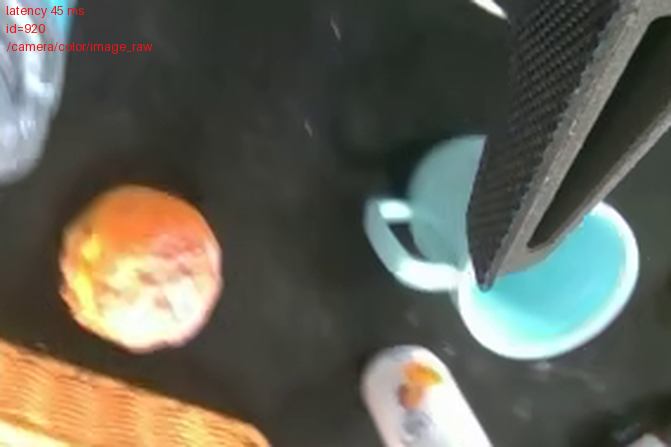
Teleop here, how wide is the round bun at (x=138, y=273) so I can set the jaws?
About 0.077 meters, judging by the image.
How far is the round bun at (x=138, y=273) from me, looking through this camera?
That's 0.345 meters.
